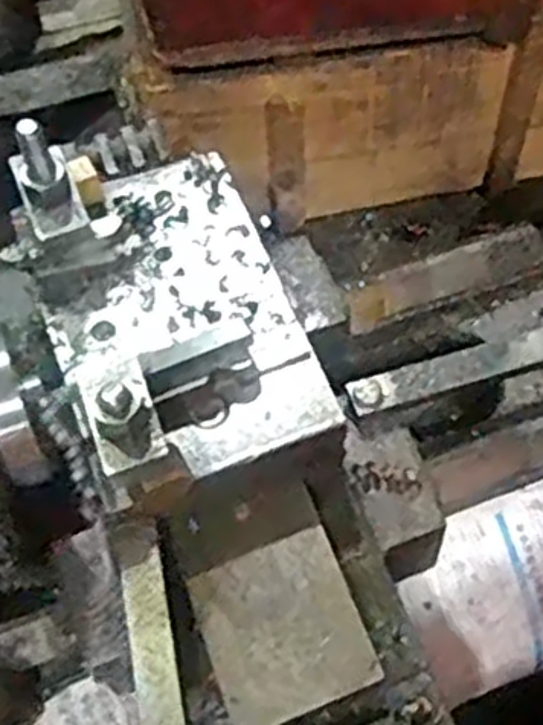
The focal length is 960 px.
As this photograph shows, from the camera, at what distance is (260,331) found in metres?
0.466

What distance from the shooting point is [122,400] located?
0.385 metres

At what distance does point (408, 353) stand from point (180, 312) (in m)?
0.169

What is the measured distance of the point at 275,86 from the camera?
622mm

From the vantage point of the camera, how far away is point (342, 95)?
0.639m

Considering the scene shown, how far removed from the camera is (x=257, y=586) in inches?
17.52

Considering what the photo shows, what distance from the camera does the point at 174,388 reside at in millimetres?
440

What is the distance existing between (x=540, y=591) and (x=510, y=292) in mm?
183

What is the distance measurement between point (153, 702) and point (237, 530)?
0.087m

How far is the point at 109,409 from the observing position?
384 millimetres

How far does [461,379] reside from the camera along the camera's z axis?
49.4 cm

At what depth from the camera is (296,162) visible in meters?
0.676

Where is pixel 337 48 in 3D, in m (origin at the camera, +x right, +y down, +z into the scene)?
(0.043, -0.200, 0.607)

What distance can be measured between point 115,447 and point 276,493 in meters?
0.100

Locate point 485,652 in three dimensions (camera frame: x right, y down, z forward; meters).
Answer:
(0.130, 0.174, 0.574)

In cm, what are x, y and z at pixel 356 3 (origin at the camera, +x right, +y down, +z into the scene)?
(5.2, -21.9, 58.1)

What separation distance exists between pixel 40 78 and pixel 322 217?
0.957 feet
